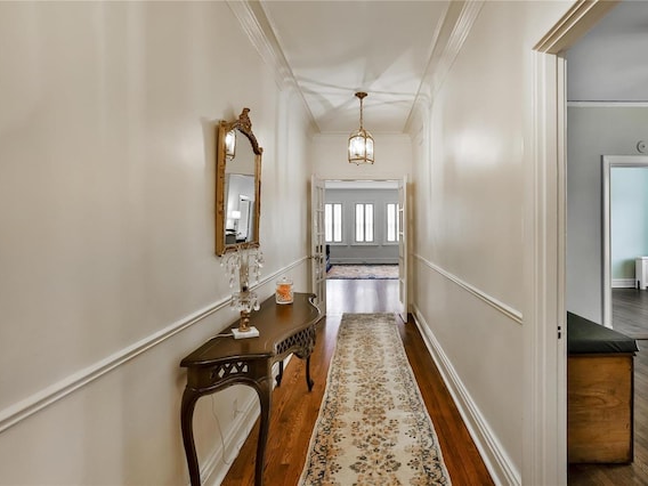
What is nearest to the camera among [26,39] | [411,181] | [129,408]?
[26,39]

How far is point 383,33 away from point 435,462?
2957 mm

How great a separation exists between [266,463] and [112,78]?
2.05m

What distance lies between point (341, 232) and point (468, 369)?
1034 centimetres

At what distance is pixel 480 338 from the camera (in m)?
2.30

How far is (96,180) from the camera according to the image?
1.14 meters

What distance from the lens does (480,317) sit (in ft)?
7.57

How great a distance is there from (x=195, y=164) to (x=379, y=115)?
11.7ft

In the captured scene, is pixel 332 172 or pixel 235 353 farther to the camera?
pixel 332 172

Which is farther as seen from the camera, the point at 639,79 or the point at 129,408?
the point at 639,79

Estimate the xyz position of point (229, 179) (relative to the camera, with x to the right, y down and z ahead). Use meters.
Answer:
(-0.54, -0.37, 2.17)

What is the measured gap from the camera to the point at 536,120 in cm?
150

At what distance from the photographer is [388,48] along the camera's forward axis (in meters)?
3.05

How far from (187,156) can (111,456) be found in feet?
3.94

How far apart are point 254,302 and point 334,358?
202 cm

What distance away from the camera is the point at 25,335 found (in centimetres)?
91

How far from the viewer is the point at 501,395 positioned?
1933 mm

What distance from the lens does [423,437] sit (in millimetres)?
2329

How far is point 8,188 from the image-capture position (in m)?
0.87

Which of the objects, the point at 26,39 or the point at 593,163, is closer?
the point at 26,39

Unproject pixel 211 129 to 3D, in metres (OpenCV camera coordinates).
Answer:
(-0.59, -0.60, 1.98)

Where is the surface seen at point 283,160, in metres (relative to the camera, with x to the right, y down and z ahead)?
(-0.40, -0.82, 3.70)

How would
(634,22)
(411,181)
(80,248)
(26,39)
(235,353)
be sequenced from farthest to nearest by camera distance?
(411,181) > (634,22) > (235,353) > (80,248) > (26,39)
